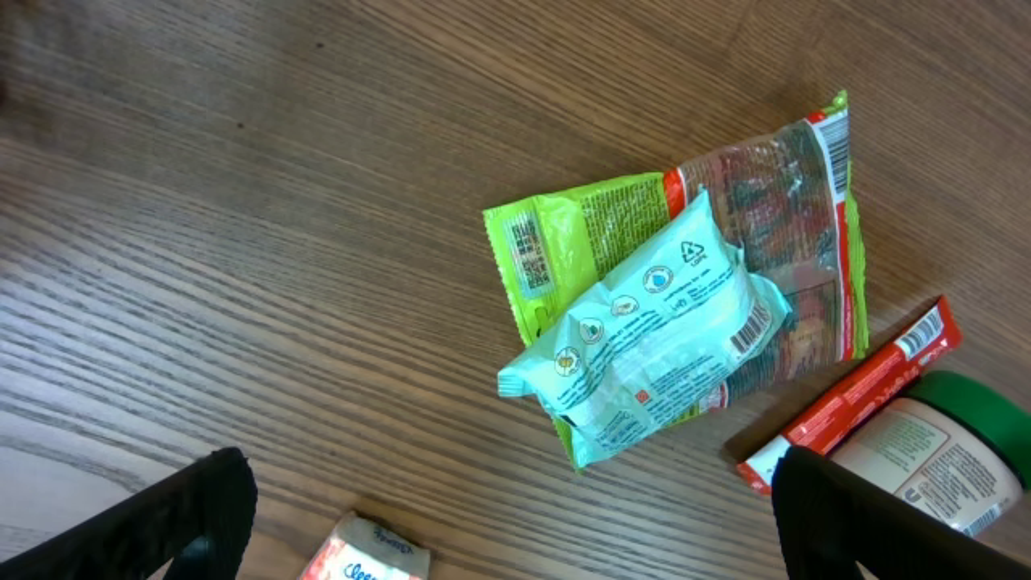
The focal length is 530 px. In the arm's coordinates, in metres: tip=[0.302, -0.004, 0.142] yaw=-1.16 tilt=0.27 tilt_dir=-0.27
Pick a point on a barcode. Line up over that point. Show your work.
Barcode: pixel (928, 327)
Where the gripper would land: (458, 281)
Gap right in the picture ≈ 0.264 m
Gap up in the picture ≈ -0.033 m
Picture right, in the arm's axes = (cos(yaw), sin(yaw)) = (cos(-1.16), sin(-1.16)) = (0.399, -0.917)
Picture up, in the arm's axes = (-sin(yaw), cos(yaw)) = (0.917, 0.399)
Move = gap right · picture right + gap up · picture up = 0.264 · (0.399, -0.917) + (-0.033) · (0.917, 0.399) = (0.075, -0.255) m
New position = tip + move = (0.302, -0.004) + (0.075, -0.255) = (0.377, -0.259) m
Distance to move = √(0.075² + (-0.255)²) = 0.266 m
Lined up before moving (within 0.02 m)? 0.266 ≥ 0.02, so no
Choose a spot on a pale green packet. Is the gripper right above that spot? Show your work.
Pale green packet: pixel (667, 324)
Where the gripper would land: (458, 281)
Gap right in the picture ≈ 0.088 m
Gap up in the picture ≈ -0.012 m
Picture right, in the arm's axes = (cos(yaw), sin(yaw)) = (cos(-1.16), sin(-1.16)) = (0.399, -0.917)
Picture up, in the arm's axes = (-sin(yaw), cos(yaw)) = (0.917, 0.399)
Move = gap right · picture right + gap up · picture up = 0.088 · (0.399, -0.917) + (-0.012) · (0.917, 0.399) = (0.024, -0.085) m
New position = tip + move = (0.302, -0.004) + (0.024, -0.085) = (0.326, -0.089) m
Distance to move = √(0.024² + (-0.085)²) = 0.088 m
Lined up (within 0.02 m)? 0.088 ≥ 0.02, so no
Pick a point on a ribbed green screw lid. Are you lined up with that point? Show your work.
Ribbed green screw lid: pixel (954, 393)
Where the gripper would land: (458, 281)
Gap right in the picture ≈ 0.260 m
Gap up in the picture ≈ -0.062 m
Picture right, in the arm's axes = (cos(yaw), sin(yaw)) = (cos(-1.16), sin(-1.16)) = (0.399, -0.917)
Picture up, in the arm's axes = (-sin(yaw), cos(yaw)) = (0.917, 0.399)
Move = gap right · picture right + gap up · picture up = 0.260 · (0.399, -0.917) + (-0.062) · (0.917, 0.399) = (0.047, -0.263) m
New position = tip + move = (0.302, -0.004) + (0.047, -0.263) = (0.349, -0.267) m
Distance to move = √(0.047² + (-0.263)²) = 0.267 m
Lined up (within 0.02 m)? 0.267 ≥ 0.02, so no
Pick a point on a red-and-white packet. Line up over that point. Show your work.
Red-and-white packet: pixel (864, 392)
Where the gripper would land: (458, 281)
Gap right in the picture ≈ 0.224 m
Gap up in the picture ≈ -0.067 m
Picture right, in the arm's axes = (cos(yaw), sin(yaw)) = (cos(-1.16), sin(-1.16)) = (0.399, -0.917)
Picture up, in the arm's axes = (-sin(yaw), cos(yaw)) = (0.917, 0.399)
Move = gap right · picture right + gap up · picture up = 0.224 · (0.399, -0.917) + (-0.067) · (0.917, 0.399) = (0.028, -0.232) m
New position = tip + move = (0.302, -0.004) + (0.028, -0.232) = (0.330, -0.236) m
Distance to move = √(0.028² + (-0.232)²) = 0.234 m
Lined up before moving (within 0.02 m)? 0.234 ≥ 0.02, so no
